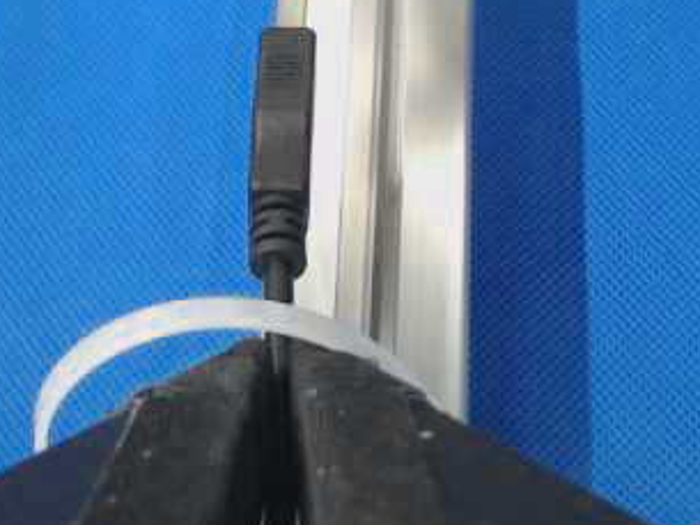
Q: What's the depth of the rail at [391, 26] in this frame?
(A) 60 inches (B) 33 inches (C) 18 inches (D) 10 inches
A: (D) 10 inches
Q: Estimate the camera's range to the point at [492, 273].
(A) 10 inches (B) 4 inches (C) 2 inches (D) 6 inches
A: (A) 10 inches
Q: I wonder if the point at [40, 514] is further away from the camera than the point at [111, 377].
(A) Yes (B) No
A: (B) No
Q: Tell me how far into the scene the point at [5, 519] sits, measured from the camera.
(A) 9 inches (B) 6 inches (C) 2 inches (D) 4 inches
A: (D) 4 inches
Q: Which is further off, the point at [340, 214] or the point at [379, 482]?
(A) the point at [379, 482] (B) the point at [340, 214]
A: (B) the point at [340, 214]
Q: Could you estimate how far the point at [478, 179] is from the camera?
(A) 5 inches (B) 20 inches (C) 10 inches
A: (C) 10 inches
